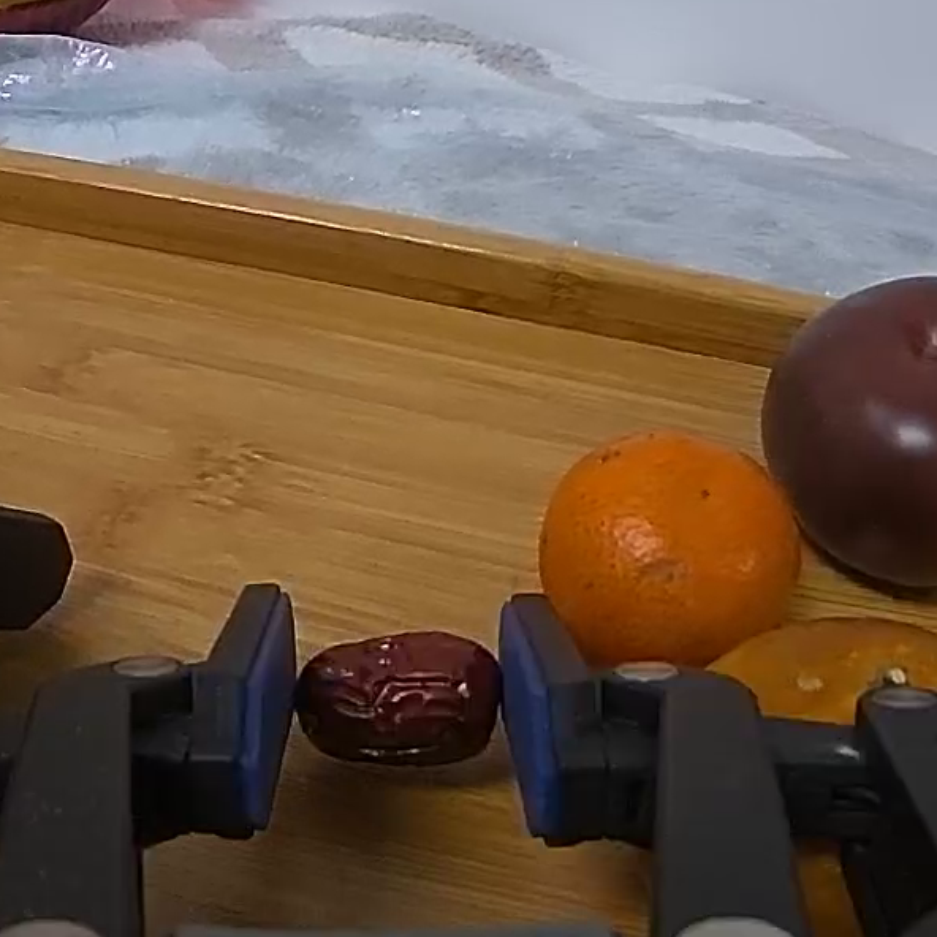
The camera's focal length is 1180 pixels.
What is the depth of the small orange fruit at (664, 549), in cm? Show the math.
Physical span ≈ 4.0 cm
Opposite edges: (540, 547), (800, 552)
Span in the image = √((800 - 540)² + (552 - 547)²) = 260 px
Depth = focal length · physical span / span in the image = 1180 · 4.0 / 260 = 18.2 cm
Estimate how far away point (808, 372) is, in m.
0.205
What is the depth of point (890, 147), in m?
0.522
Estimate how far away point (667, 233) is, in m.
0.352
